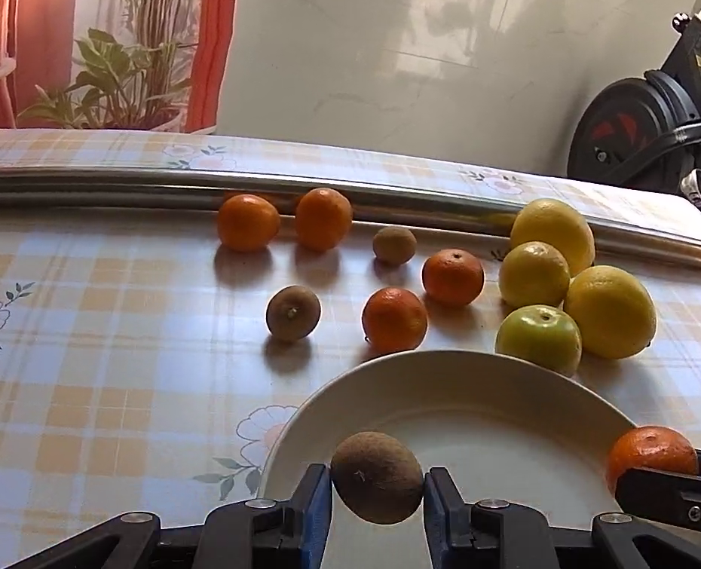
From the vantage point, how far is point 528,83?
1.501m

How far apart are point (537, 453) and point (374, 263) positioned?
16.7 centimetres

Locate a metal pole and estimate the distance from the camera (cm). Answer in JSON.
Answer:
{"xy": [84, 189], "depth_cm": 34.8}

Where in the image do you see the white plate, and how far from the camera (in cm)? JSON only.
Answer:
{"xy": [460, 379], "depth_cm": 26.8}

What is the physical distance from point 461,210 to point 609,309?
13.8 cm

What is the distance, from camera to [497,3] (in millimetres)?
1353

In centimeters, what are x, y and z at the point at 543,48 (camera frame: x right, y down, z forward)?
(53.6, -68.4, 144.1)

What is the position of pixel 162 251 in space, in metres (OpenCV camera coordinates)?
(-0.116, -0.022, 0.336)

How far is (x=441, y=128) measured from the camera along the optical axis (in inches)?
61.73

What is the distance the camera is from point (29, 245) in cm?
31.8

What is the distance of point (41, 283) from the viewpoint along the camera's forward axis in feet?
0.957

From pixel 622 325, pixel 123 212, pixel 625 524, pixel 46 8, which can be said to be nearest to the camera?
pixel 625 524

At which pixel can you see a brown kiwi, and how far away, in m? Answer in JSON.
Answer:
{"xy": [378, 477], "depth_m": 0.139}

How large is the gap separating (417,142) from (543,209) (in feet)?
4.147

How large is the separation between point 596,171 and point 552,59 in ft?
1.204

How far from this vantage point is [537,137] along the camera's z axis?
160.7 centimetres

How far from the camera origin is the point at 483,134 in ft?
5.230

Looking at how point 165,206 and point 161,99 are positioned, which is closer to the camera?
point 165,206

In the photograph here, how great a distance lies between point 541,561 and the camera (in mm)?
76

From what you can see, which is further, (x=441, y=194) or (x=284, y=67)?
(x=284, y=67)
